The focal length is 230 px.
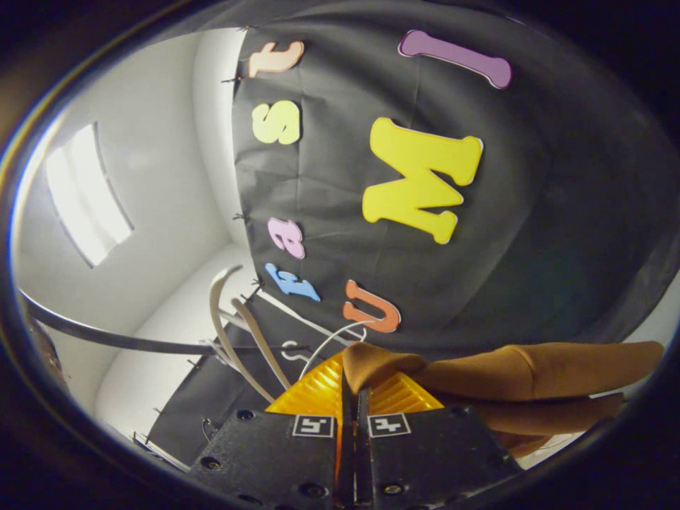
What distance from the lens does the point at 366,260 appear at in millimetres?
798

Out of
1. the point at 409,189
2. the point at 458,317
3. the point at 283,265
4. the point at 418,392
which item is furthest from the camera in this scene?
the point at 283,265

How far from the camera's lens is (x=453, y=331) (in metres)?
0.783

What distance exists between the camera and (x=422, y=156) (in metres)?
0.495

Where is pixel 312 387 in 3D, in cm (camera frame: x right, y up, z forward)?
(-1.5, -7.7, 9.8)

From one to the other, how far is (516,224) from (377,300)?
2.003ft

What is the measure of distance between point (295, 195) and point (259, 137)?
332 mm

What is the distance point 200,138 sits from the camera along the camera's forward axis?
61.06 inches

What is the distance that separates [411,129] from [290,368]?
1424mm

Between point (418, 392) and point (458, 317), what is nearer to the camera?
point (418, 392)

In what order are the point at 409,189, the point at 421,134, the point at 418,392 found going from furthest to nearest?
the point at 409,189 → the point at 421,134 → the point at 418,392

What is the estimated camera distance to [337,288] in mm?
980

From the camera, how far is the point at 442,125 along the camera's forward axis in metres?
0.425

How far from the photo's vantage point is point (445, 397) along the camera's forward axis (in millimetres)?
115

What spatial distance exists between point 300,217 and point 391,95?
23.27 inches

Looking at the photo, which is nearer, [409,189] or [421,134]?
[421,134]

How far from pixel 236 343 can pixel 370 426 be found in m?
1.529

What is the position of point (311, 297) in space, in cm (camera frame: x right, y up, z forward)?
(-14.7, -24.3, 113.6)

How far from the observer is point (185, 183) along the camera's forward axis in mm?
1681

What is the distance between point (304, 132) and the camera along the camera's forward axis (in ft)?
2.144

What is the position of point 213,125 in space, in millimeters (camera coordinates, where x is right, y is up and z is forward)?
(-1059, 1212, 1368)

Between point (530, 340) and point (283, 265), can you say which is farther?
point (283, 265)

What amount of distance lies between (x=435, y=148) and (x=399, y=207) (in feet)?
0.710
